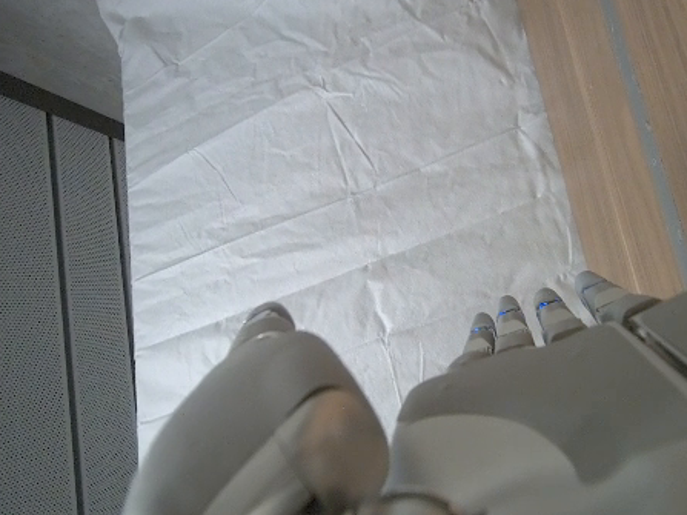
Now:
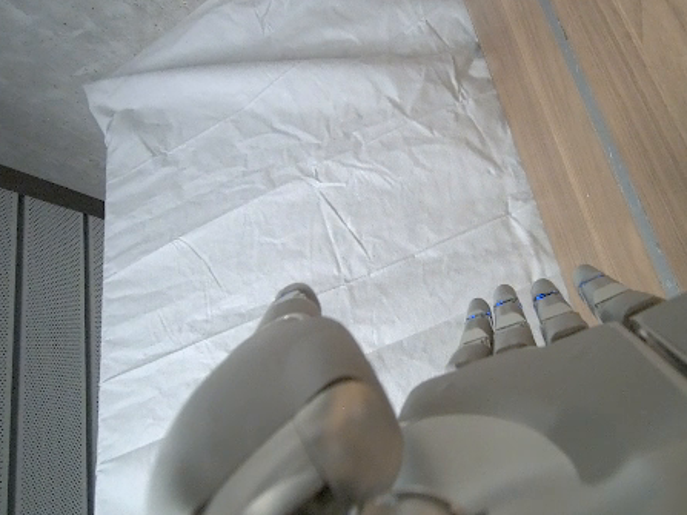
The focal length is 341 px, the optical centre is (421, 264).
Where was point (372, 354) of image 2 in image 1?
[375, 264]
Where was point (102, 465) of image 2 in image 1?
[139, 351]
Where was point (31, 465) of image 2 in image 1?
[84, 360]
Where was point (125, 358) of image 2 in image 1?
[151, 261]
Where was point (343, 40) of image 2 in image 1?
out of view
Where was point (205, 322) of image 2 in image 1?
[221, 229]
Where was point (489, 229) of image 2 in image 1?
[496, 143]
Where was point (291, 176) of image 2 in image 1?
[299, 85]
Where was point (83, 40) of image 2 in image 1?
out of view
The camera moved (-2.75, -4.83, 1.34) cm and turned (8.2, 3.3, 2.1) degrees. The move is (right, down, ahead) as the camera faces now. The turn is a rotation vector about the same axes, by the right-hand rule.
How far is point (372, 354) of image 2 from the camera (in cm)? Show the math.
Same point in image 1: (375, 264)
Lens distortion: small, but non-square pixels can throw off triangulation
Depth by eye ≈ 53.2 cm
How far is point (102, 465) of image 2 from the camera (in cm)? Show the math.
Same point in image 1: (139, 351)
Lens distortion: small, but non-square pixels can throw off triangulation
Depth by eye ≈ 57.3 cm
